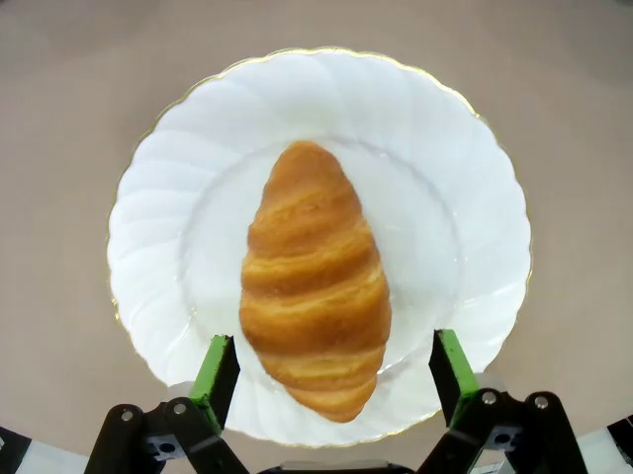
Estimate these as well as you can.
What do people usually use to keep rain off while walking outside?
An umbrella

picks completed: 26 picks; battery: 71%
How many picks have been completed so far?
So far, 26 picks have been completed.

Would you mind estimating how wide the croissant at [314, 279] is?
Approximately 6.4 centimetres.

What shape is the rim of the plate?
The rim is round with a wavy, scalloped edge.

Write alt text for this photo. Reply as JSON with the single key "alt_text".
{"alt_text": "A golden-brown croissant on a white plate with a gold rim, with two gripper fingers at the bottom of the view."}

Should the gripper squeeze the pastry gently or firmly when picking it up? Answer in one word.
Gently

